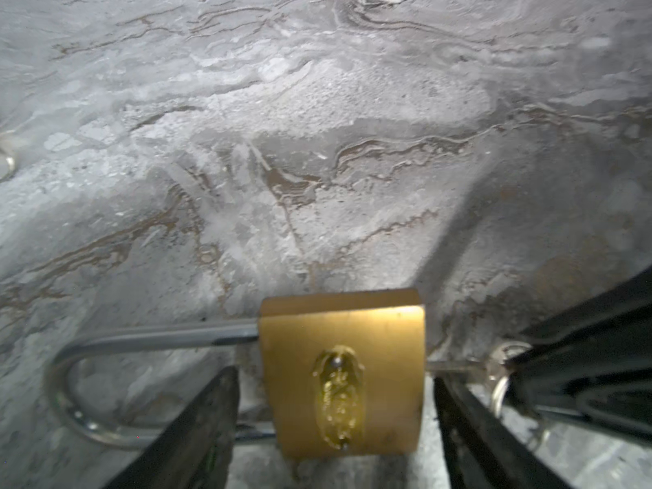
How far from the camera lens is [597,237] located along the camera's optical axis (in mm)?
141

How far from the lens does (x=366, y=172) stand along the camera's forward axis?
150mm

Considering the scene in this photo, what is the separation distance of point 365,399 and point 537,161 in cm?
16.9

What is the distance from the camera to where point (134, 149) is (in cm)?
14.9

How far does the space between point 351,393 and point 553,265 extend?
0.415 ft

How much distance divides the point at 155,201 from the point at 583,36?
346mm

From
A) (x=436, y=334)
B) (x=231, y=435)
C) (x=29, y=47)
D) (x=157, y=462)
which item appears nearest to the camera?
(x=157, y=462)

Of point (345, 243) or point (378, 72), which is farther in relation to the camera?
point (378, 72)

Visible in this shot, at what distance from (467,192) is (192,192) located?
14.7 centimetres

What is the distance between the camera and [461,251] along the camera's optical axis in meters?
0.135

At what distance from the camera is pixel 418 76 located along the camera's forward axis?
0.182m

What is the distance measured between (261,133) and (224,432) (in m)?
0.133

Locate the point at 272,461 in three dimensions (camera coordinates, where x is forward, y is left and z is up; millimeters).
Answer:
(103, 18, -72)

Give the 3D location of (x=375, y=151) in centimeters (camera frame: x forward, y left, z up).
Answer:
(15.6, -2.9, 5.1)

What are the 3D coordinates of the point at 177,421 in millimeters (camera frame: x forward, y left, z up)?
(75, 38, -42)

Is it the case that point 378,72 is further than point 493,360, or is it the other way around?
point 378,72

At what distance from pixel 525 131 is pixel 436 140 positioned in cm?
6.4

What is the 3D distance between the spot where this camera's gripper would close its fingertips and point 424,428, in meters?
0.041

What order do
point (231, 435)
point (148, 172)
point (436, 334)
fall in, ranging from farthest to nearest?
point (148, 172) → point (436, 334) → point (231, 435)

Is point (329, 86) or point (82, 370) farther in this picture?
point (329, 86)

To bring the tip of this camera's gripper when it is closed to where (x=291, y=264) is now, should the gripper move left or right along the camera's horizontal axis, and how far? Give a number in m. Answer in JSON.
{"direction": "left", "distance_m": 0.020}

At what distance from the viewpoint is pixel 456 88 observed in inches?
7.08

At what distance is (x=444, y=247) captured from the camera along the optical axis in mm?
136

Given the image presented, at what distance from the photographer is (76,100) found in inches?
6.27

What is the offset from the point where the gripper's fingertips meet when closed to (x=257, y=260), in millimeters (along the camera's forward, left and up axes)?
(33, 36, 39)

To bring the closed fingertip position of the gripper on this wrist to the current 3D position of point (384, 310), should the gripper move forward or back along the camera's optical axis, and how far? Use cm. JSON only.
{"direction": "back", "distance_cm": 2.4}

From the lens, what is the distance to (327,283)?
127 mm
